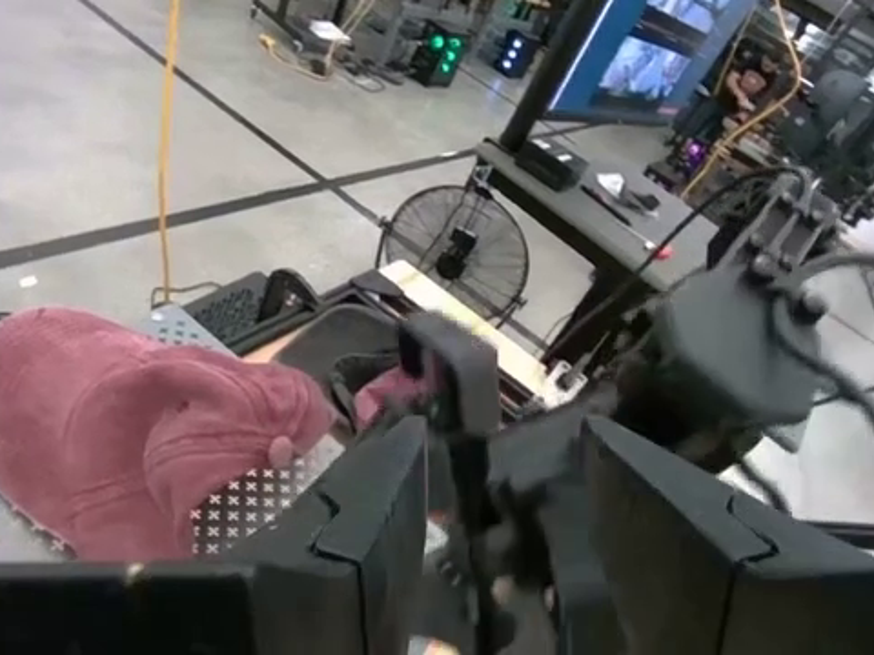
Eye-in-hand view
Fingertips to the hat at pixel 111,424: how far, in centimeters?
approximately 28.4 centimetres
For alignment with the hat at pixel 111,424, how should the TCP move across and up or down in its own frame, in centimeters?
left 19.2 centimetres / down 9.9 centimetres
